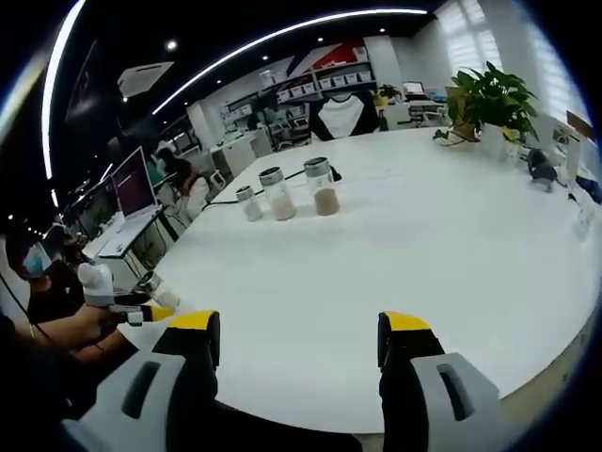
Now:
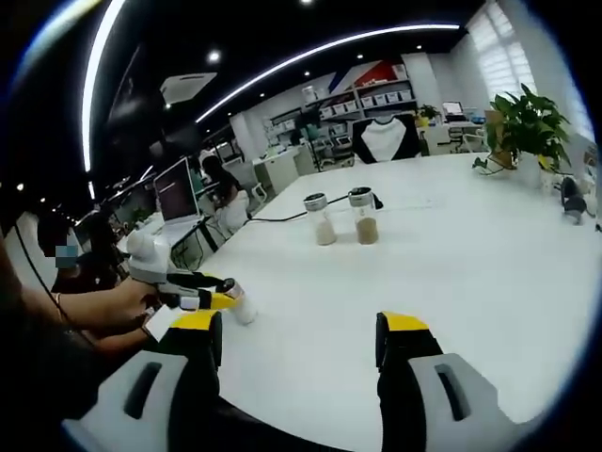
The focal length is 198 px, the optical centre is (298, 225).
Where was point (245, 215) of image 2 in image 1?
[204, 202]
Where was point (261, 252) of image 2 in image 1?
[220, 235]
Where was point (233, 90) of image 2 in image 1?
[189, 79]
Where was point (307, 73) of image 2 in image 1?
[265, 58]
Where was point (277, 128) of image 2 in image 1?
[234, 114]
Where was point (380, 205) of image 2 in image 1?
[338, 177]
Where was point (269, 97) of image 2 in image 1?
[226, 84]
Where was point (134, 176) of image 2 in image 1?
[95, 177]
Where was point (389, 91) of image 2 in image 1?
[349, 73]
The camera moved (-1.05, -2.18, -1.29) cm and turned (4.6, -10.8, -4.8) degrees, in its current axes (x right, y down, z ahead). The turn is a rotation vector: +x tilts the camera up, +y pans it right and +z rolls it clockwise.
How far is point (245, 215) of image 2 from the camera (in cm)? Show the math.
Same point in image 1: (204, 202)
Lens distortion: too large to triangulate
Depth ~ 225.0 cm
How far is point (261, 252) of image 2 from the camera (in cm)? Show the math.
Same point in image 1: (220, 235)
Lens distortion: small
Corrected for the turn = (220, 235) rotated by (-4.6, 10.8, 4.8) degrees = (259, 245)
Disparity in y = 245 - 252 = -7 px, too small to triangulate
Depth ~ 56.8 cm
